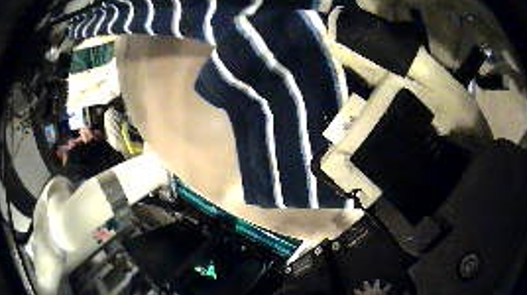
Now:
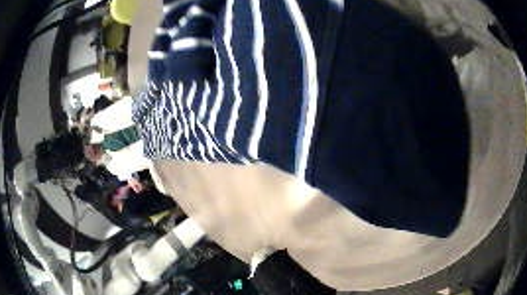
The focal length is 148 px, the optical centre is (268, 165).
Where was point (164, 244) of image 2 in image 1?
[94, 188]
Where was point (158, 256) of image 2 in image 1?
[81, 208]
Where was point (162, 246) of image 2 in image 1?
[91, 191]
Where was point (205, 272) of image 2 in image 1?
[157, 248]
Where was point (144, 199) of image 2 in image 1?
[91, 152]
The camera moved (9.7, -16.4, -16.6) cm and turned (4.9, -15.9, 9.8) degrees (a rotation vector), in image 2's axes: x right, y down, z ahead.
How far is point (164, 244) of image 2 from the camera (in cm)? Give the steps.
Match in image 1: (94, 188)
Lens distortion: too large to triangulate
Depth by eye ≈ 41.4 cm
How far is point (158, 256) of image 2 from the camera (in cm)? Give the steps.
Match in image 1: (81, 208)
Lens distortion: too large to triangulate
Depth by eye ≈ 38.0 cm
